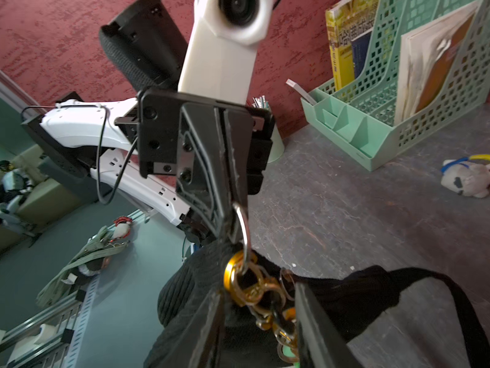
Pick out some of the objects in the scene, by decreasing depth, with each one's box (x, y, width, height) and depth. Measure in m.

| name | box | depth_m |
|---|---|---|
| small white plush toy | [111, 216, 22, 24] | 0.737 |
| dark blue book | [351, 28, 22, 50] | 0.595 |
| yellow book | [326, 0, 53, 90] | 0.564 |
| brown paper notebook | [415, 14, 59, 99] | 0.409 |

